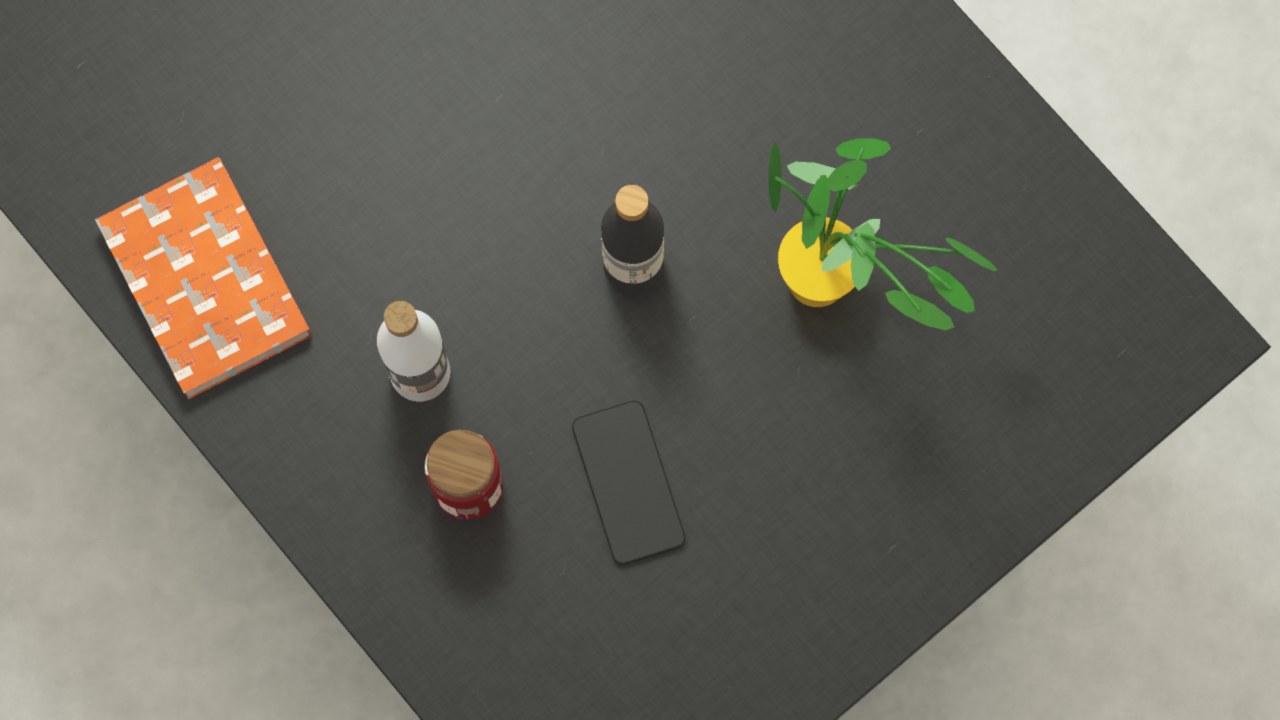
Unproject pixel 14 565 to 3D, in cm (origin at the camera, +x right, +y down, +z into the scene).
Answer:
(-78.1, 25.7, 356.0)

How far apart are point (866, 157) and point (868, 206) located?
219 millimetres

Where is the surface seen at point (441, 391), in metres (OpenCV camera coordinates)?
(-0.196, 0.031, 2.818)

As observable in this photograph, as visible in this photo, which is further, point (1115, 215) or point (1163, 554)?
point (1163, 554)

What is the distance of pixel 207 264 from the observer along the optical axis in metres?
2.82

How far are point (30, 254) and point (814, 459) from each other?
129.3 centimetres

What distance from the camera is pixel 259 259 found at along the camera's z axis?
2.82 m

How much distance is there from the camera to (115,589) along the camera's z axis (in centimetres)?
355.3

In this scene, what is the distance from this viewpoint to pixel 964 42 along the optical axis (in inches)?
114.18

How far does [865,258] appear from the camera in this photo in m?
2.59

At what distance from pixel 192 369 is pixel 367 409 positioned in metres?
0.18

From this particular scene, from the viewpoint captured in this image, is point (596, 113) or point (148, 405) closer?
point (596, 113)

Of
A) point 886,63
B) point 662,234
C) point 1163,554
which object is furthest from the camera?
point 1163,554

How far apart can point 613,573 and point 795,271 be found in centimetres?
34.3

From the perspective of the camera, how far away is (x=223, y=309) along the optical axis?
2812 millimetres

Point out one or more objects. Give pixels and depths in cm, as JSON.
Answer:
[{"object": "book", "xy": [203, 278], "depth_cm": 281.9}, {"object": "bottle", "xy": [413, 352], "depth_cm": 266.0}]

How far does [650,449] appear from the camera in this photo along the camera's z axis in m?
2.80

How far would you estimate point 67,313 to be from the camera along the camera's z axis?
11.914ft
